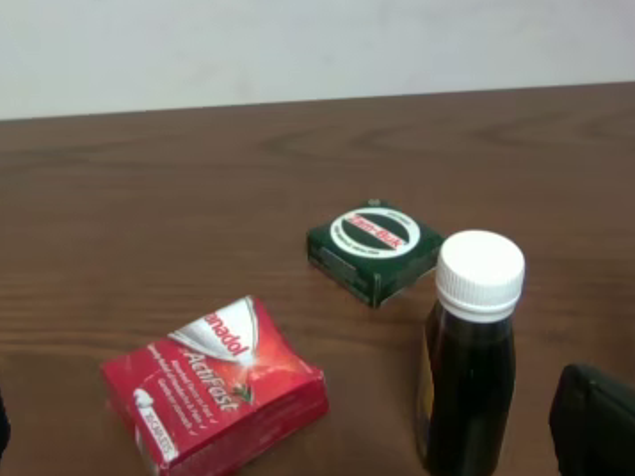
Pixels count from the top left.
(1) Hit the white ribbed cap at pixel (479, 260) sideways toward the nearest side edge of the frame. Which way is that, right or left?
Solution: right
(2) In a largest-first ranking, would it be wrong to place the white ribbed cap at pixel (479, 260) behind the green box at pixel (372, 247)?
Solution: no
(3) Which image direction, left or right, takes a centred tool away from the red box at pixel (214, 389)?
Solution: right
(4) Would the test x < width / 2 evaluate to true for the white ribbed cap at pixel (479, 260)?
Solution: no
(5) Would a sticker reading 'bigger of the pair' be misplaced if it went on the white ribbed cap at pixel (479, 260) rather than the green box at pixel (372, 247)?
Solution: yes
